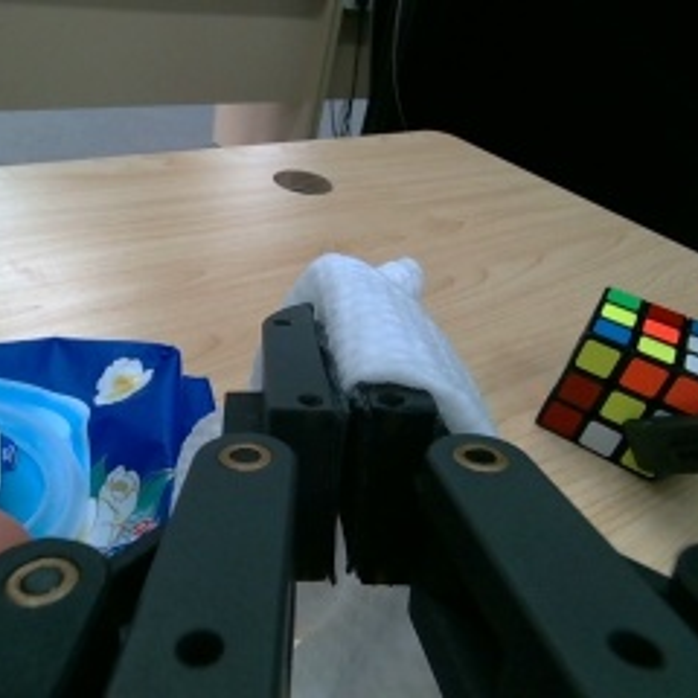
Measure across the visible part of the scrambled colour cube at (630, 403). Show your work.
Real size ≈ 7.7 cm
Edge pixels: (605, 454), (677, 311)
Size in pixels = √((677 - 605)² + (454 - 311)²) = 160 px
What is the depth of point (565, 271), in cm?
44.7
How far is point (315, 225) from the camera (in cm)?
45.0
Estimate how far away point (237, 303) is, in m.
0.355
